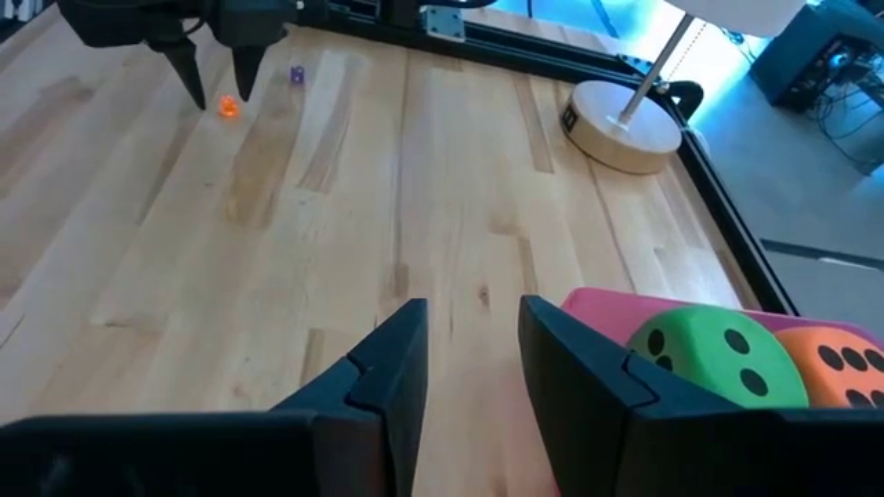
1. Can you tell me the distance from the gripper's fingers to the orange-red foam cube at x=841, y=365? I need it in cm.
30.4 centimeters
2. Camera frame question: should the TCP go up or down to point at the bright green foam cube at x=707, y=362?
down
3. How far do the fingertips need to slide left or right to match up with the bright green foam cube at x=707, y=362? I need it in cm.
14.5 centimeters right
